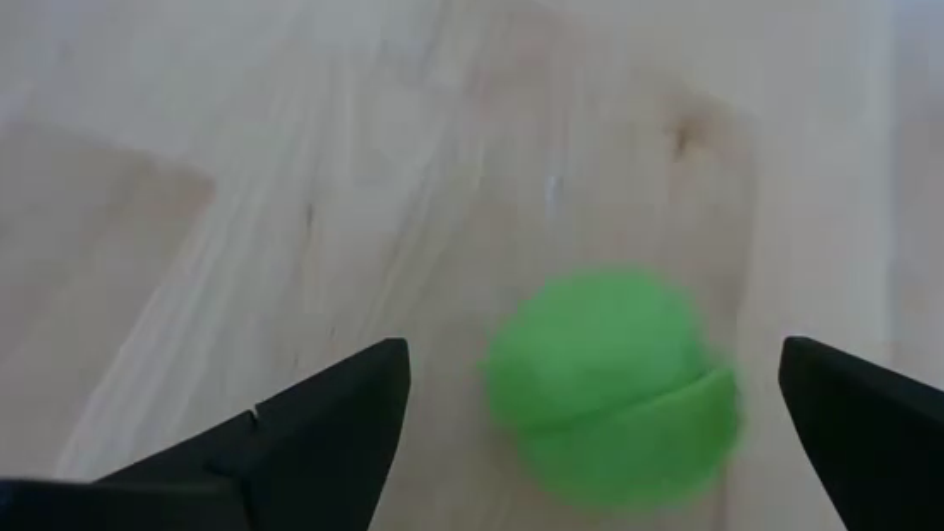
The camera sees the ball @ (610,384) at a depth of 11 centimetres.
